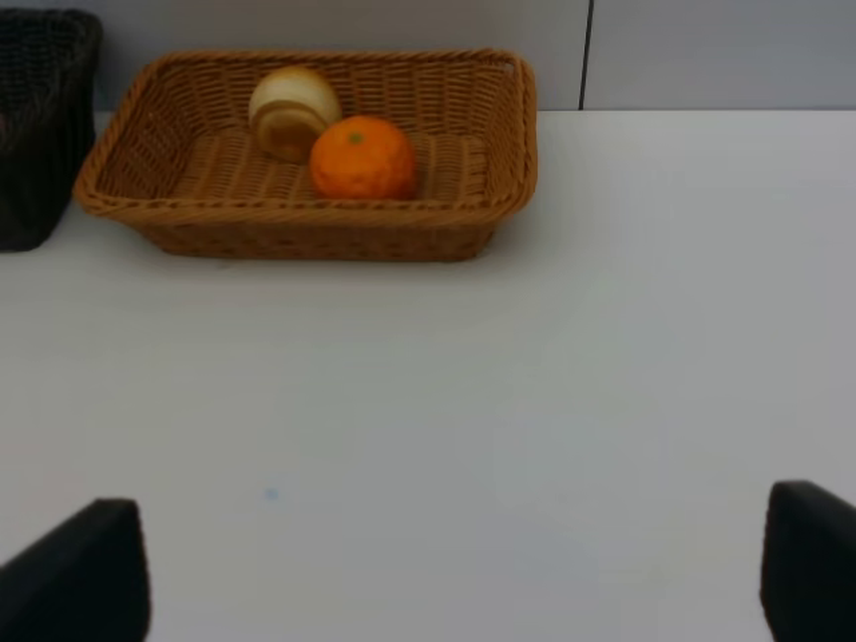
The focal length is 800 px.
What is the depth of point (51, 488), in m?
0.43
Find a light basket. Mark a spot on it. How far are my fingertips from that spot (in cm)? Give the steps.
Where the fingertips would meet: at (456, 533), depth ≈ 12.0 cm
Light basket: at (309, 241), depth ≈ 52.3 cm
Ahead = object depth - fingertip depth = 52.3 - 12.0 = 40.3 cm
Right of the fingertips ≈ -8.0 cm
Down from the fingertips ≈ -8.6 cm
Total distance = √(ahead² + right² + down²) = √(40.3² + (-8.0)² + (-8.6)²) = 42.0 cm
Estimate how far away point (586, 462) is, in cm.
43.0
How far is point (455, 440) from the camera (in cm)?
44.4
